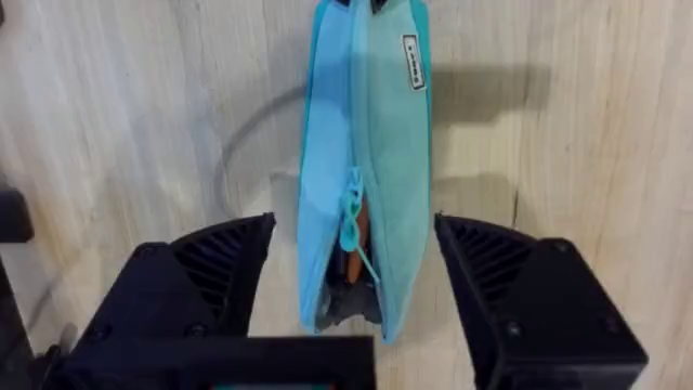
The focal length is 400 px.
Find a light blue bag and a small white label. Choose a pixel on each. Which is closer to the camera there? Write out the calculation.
Light blue bag: at (366, 131), depth ≈ 20.5 cm
Small white label: at (409, 42), depth ≈ 23.6 cm
Comparison: 20.5 < 23.6
Closer to the camera: light blue bag
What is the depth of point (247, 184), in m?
0.319
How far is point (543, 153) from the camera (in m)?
0.293
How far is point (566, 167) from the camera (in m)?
0.295
